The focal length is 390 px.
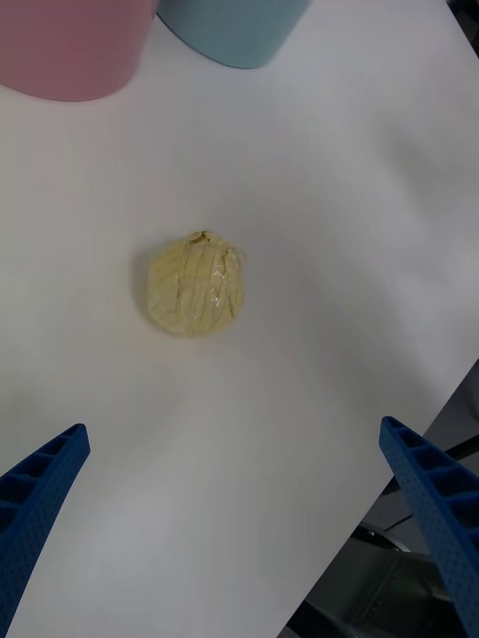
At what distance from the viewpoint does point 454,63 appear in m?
0.59

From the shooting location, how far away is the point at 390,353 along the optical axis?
0.36 meters

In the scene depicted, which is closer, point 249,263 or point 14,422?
point 14,422

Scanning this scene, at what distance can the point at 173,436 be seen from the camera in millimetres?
252

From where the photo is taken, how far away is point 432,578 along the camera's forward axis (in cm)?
41.5

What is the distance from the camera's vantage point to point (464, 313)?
1.433ft

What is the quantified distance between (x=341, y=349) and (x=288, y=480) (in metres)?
0.12

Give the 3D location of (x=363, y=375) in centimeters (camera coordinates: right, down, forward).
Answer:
(11.0, 4.7, 34.1)

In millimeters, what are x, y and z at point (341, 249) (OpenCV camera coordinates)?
(97, -67, 366)

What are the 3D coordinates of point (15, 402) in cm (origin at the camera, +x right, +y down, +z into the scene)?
(-12.3, 4.5, 21.6)

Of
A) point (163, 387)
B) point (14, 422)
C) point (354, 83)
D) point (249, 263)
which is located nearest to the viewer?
point (14, 422)

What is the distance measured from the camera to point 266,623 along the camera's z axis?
25.2 centimetres

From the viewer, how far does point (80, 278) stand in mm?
249

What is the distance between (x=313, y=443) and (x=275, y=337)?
0.09m

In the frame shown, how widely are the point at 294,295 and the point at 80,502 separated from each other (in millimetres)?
213

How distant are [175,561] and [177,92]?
0.35m

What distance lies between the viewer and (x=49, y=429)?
22.0 cm

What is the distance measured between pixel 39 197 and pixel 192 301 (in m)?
0.12

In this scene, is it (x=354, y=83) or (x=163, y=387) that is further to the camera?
(x=354, y=83)

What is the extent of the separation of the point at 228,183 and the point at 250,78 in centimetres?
12.7

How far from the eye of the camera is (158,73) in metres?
0.32

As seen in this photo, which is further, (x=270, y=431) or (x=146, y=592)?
(x=270, y=431)

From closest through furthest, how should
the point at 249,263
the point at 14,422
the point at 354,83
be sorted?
the point at 14,422 → the point at 249,263 → the point at 354,83
